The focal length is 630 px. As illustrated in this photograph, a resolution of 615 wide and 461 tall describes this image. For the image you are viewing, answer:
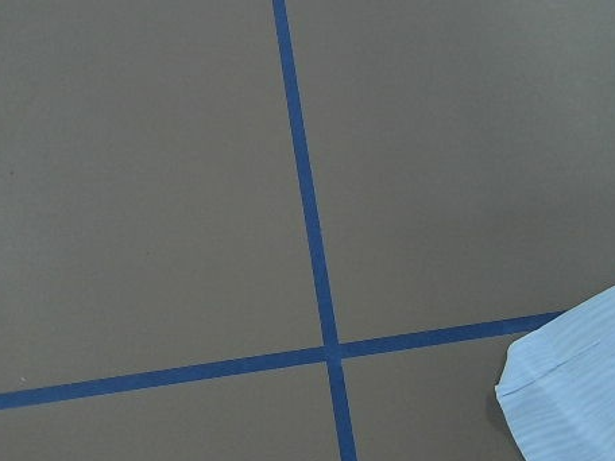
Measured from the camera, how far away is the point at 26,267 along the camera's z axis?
0.435 m

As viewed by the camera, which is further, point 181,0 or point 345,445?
point 181,0

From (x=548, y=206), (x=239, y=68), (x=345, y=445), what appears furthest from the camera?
(x=239, y=68)

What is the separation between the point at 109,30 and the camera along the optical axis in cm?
49.1

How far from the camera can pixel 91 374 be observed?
0.414 meters

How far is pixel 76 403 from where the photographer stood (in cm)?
40.9

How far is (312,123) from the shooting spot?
1.535 ft

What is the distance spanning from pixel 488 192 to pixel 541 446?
0.571 feet

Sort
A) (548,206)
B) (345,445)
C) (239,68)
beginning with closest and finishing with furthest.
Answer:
(345,445) → (548,206) → (239,68)

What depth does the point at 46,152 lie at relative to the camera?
0.460 m

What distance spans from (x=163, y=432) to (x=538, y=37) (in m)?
0.401

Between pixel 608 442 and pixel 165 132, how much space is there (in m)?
0.369

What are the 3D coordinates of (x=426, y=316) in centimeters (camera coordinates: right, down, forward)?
(8.1, 5.8, 42.6)

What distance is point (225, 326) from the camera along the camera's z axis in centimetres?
42.3

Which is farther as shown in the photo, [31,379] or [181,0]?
[181,0]

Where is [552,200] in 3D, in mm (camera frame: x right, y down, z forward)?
(176, -22, 450)

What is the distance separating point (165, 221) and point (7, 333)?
12.8 cm

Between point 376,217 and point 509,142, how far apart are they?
116 millimetres

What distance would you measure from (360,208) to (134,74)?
202 millimetres

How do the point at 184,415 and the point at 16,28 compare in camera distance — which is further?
the point at 16,28

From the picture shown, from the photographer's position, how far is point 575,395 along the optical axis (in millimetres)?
408

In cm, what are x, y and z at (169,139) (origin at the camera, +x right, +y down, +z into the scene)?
(-10.2, -6.7, 46.4)

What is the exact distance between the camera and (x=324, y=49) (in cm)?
48.6
